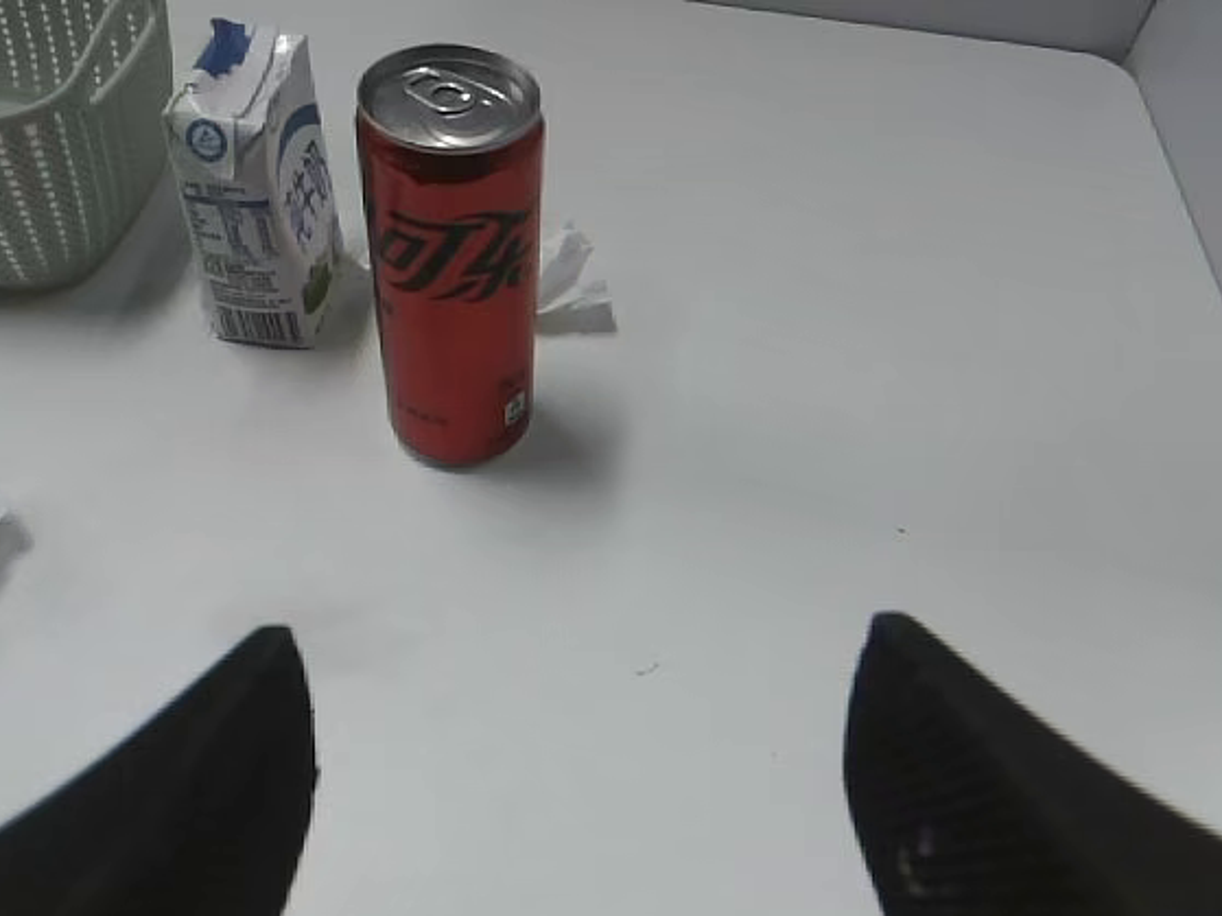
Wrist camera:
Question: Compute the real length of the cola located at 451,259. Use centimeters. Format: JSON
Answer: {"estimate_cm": 15.0}

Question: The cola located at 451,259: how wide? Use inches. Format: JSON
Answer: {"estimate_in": 2.1}

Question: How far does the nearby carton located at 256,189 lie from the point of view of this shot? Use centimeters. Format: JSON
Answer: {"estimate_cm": 37.7}

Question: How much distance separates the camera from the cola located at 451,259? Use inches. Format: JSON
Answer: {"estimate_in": 12.9}

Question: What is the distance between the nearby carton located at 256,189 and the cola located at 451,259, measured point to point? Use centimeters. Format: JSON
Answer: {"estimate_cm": 9.5}

